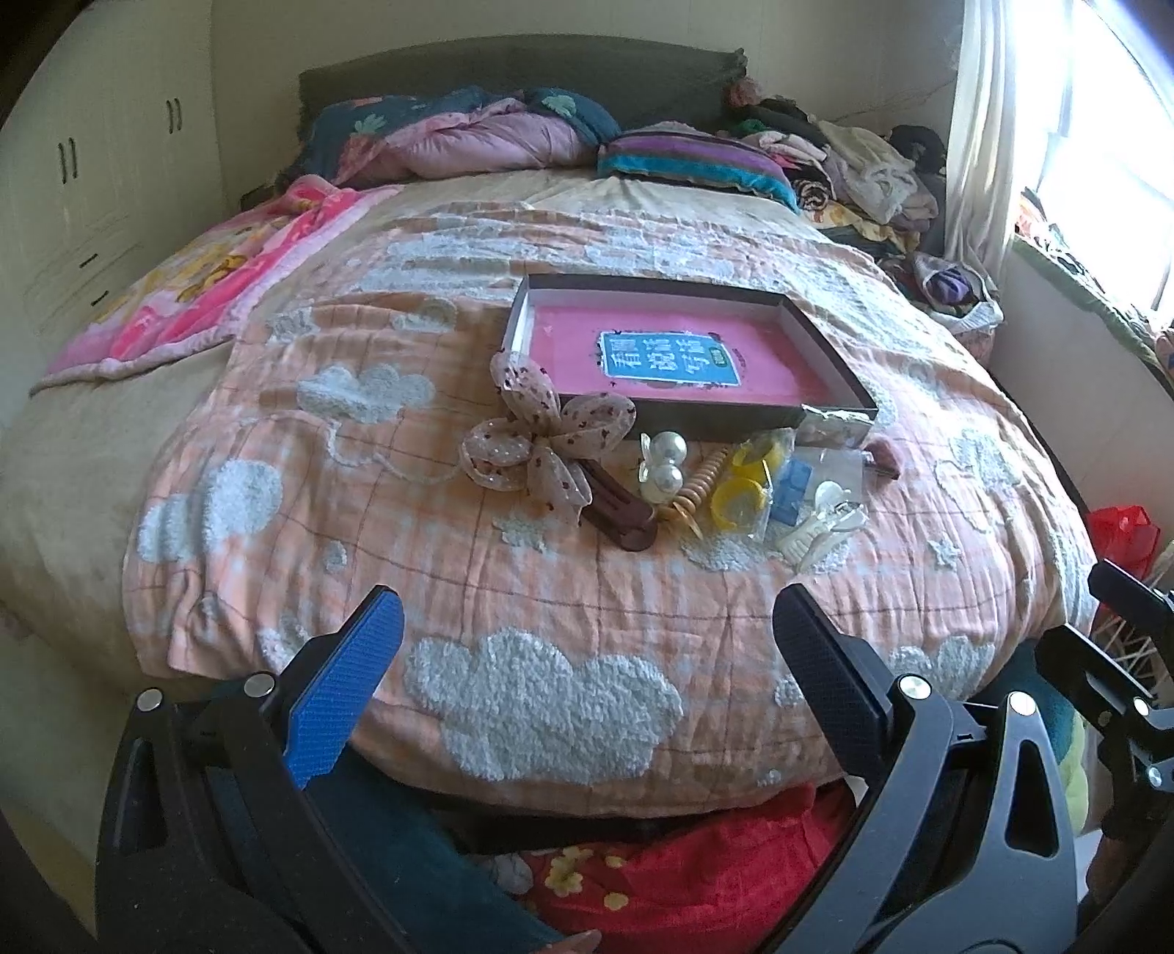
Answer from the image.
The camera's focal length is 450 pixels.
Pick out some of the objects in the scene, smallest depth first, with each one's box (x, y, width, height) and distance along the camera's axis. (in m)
pink blanket: [123, 173, 972, 642]; 0.223 m
brown hair clip: [578, 460, 79, 92]; 0.268 m
polka dot ribbon bow: [460, 352, 175, 171]; 0.271 m
clear plastic bag: [710, 429, 85, 113]; 0.273 m
yellow tape roll: [710, 476, 59, 55]; 0.274 m
clear plastic bag: [770, 446, 96, 80]; 0.277 m
yellow tape roll: [729, 435, 55, 52]; 0.279 m
striped pillow: [598, 129, 201, 83]; 1.056 m
pink blanket: [334, 98, 262, 90]; 1.084 m

